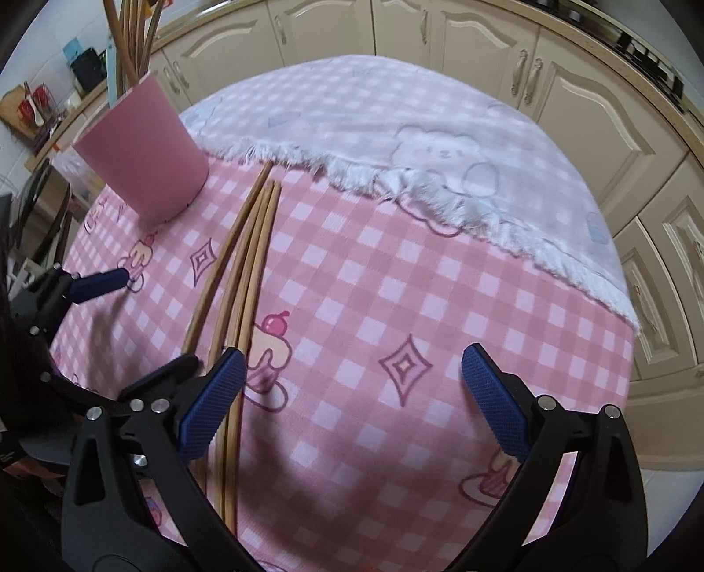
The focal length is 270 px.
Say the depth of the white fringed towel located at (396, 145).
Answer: About 18cm from the camera.
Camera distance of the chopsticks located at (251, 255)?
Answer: Looks like 16cm.
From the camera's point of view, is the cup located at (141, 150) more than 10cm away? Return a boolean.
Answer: true
